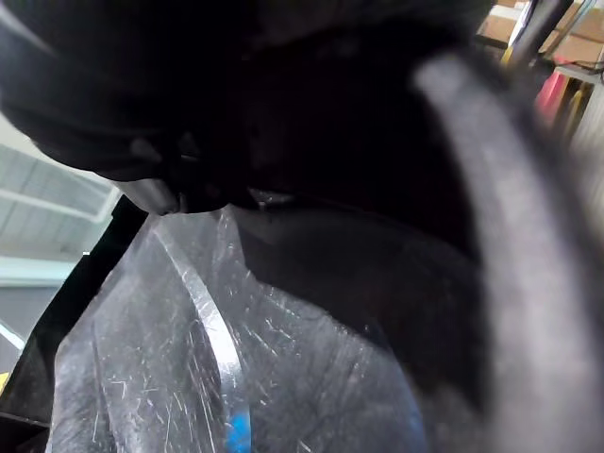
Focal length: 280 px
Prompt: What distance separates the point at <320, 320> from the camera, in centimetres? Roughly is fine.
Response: 8

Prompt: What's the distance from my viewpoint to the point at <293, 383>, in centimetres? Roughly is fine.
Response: 7

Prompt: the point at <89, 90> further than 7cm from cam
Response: Nope.

